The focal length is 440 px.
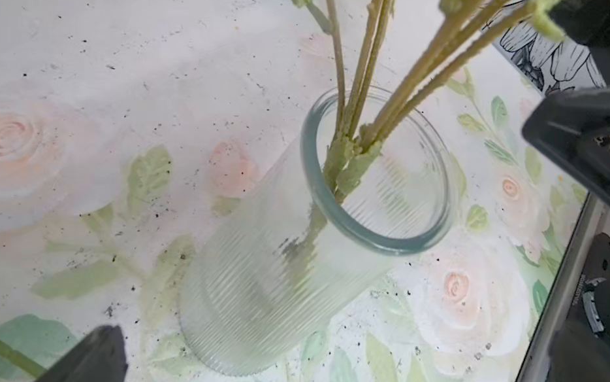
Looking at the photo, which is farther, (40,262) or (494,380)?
(494,380)

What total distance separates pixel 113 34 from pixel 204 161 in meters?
0.13

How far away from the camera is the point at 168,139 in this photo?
0.36 m

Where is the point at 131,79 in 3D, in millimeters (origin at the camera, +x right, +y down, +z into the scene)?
(-143, -88, 367)

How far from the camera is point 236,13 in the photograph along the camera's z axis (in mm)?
441

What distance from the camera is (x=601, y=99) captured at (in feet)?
0.33

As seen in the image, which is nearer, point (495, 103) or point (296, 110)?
point (296, 110)

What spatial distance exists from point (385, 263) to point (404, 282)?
24.1 centimetres

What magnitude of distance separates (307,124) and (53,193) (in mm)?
228

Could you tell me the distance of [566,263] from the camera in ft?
1.58

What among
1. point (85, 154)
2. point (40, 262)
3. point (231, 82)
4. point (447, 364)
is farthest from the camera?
point (231, 82)

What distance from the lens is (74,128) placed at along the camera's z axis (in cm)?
33.6

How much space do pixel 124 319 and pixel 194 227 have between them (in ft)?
0.23

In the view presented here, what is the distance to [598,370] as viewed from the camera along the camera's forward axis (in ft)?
0.27

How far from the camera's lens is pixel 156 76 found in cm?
37.8

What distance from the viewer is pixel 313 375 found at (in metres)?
0.34

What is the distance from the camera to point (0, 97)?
324 millimetres

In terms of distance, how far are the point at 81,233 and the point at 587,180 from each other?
298 millimetres

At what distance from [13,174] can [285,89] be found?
223mm

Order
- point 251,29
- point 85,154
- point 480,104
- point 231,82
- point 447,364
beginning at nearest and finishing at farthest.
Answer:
point 85,154
point 447,364
point 231,82
point 251,29
point 480,104

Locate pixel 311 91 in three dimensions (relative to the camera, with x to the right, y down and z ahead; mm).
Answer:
(6, -96, 437)

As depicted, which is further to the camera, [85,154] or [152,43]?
[152,43]

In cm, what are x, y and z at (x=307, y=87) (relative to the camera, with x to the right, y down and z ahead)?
(0.3, -10.0, 43.7)
